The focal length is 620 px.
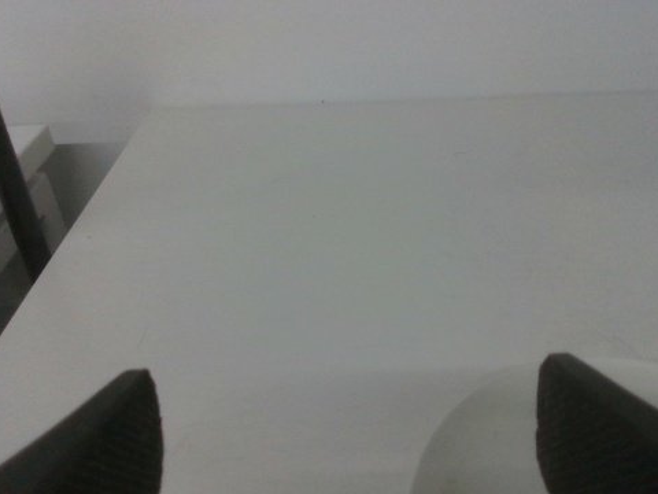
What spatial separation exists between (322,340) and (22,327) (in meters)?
0.171

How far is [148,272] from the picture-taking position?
39.4 centimetres

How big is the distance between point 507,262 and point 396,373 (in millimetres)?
118

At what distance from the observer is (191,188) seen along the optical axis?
490 millimetres

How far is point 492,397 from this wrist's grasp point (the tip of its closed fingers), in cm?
17.0

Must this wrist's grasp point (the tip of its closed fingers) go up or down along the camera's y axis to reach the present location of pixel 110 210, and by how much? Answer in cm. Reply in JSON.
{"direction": "up", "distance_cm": 5.6}

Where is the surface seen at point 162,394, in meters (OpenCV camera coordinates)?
(-0.081, 0.072, 0.303)

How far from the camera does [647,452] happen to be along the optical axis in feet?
0.264

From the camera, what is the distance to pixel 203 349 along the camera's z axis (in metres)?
0.328

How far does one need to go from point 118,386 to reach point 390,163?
41.6 cm

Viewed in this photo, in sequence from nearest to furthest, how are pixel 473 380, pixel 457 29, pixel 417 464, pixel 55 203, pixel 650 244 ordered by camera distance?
pixel 417 464 → pixel 473 380 → pixel 650 244 → pixel 457 29 → pixel 55 203

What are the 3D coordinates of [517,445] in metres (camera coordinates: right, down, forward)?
(0.080, 0.084, 0.261)

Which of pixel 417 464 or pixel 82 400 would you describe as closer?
pixel 417 464

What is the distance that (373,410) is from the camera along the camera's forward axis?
11.22 inches

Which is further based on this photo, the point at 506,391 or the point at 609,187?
the point at 609,187

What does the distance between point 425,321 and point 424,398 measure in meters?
0.057

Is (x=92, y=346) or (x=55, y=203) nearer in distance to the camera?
(x=92, y=346)

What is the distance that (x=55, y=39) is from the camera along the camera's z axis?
1.944 ft

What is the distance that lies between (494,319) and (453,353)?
0.119 ft

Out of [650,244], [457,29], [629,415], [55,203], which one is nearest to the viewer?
[629,415]

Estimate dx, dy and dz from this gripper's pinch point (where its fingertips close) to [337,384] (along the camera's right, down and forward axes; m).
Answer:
(-0.002, 0.038, 0.182)

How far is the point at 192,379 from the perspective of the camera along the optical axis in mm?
310

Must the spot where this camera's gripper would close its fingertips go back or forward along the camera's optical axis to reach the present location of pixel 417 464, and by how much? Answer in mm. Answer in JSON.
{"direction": "forward", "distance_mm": 129}

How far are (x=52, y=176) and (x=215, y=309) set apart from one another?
408 millimetres

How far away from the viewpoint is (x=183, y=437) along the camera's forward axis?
0.279 m

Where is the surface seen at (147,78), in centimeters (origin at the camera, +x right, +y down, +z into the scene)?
(-17.7, -16.4, 61.1)

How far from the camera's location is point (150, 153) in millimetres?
553
